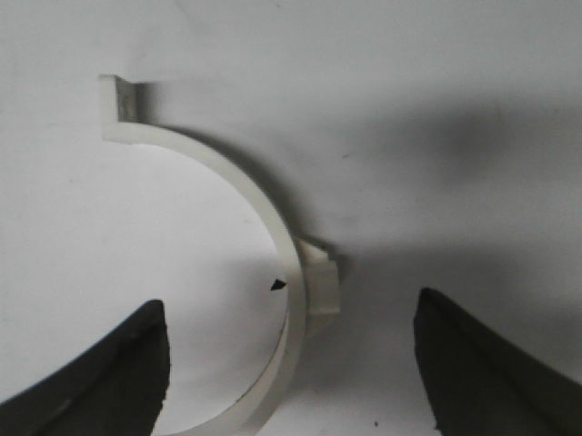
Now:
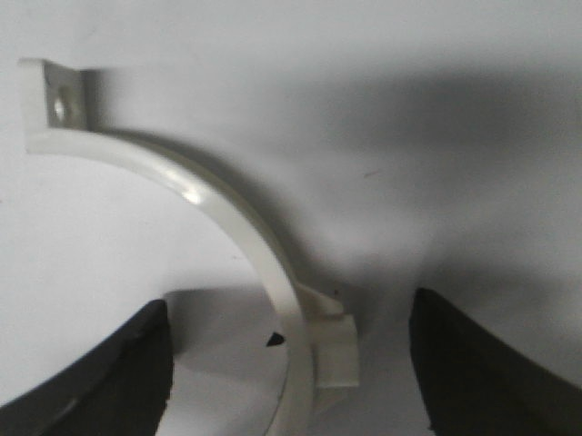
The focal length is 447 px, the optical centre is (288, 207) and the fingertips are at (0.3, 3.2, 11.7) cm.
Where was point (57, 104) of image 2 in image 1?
[121, 106]
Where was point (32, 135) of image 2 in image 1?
[106, 127]
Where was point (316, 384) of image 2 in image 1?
[308, 312]
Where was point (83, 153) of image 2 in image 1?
[141, 139]
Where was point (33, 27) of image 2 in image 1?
[100, 52]
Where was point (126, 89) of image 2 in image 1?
[167, 96]
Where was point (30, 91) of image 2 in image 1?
[106, 97]
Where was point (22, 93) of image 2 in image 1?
[99, 98]
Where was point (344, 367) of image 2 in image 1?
[330, 297]
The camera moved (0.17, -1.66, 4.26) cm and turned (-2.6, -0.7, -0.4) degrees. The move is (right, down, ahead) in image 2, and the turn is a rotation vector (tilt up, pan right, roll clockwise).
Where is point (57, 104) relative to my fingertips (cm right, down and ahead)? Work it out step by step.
Same point in image 1: (121, 106)
Lens distortion: small
Without the rotation = (121, 106) rotated by (2.6, 0.7, 0.4) degrees = (126, 84)
Shift in x = 126 - 57 = 69 px
Pixels from centre = 126 - 288 = -162 px
Depth = (focal length * move right - pixels from centre * move ahead) / shift = (447 * 0.17 - (-162) * 4.26) / 69 = (75.99 - (-690.12)) / 69 = 766.11 / 69 = 11.1 cm
Right of the camera = (x - centre x) * depth / focal length = (57 - 288) * 11.1 / 447 = -5.7 cm
Down from the camera = (y - centre y) * depth / focal length = (104 - 207) * 11.1 / 447 = -2.6 cm
From the fingertips = (right, down, depth) - fingertips = (-5.7, -2.6, 11.1) - (0.3, 3.2, 11.7) = (-6.0, -5.8, -0.6) cm
Would closing now pinch that exact spot? no
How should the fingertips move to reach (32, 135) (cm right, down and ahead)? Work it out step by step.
Same point in image 1: (106, 127)
Lens distortion: small
Without the rotation = (106, 127) rotated by (2.6, 0.7, 0.4) degrees = (111, 105)
Shift in x = 111 - 32 = 79 px
Pixels from centre = 111 - 288 = -177 px
Depth = (focal length * move right - pixels from centre * move ahead) / shift = (447 * 0.17 - (-177) * 4.26) / 79 = (75.99 - (-754.02)) / 79 = 830.01 / 79 = 10.5 cm
Right of the camera = (x - centre x) * depth / focal length = (32 - 288) * 10.5 / 447 = -6.0 cm
Down from the camera = (y - centre y) * depth / focal length = (135 - 207) * 10.5 / 447 = -1.7 cm
From the fingertips = (right, down, depth) - fingertips = (-6.0, -1.7, 10.5) - (0.3, 3.2, 11.7) = (-6.3, -4.9, -1.2) cm
Would closing now pinch that exact spot? no
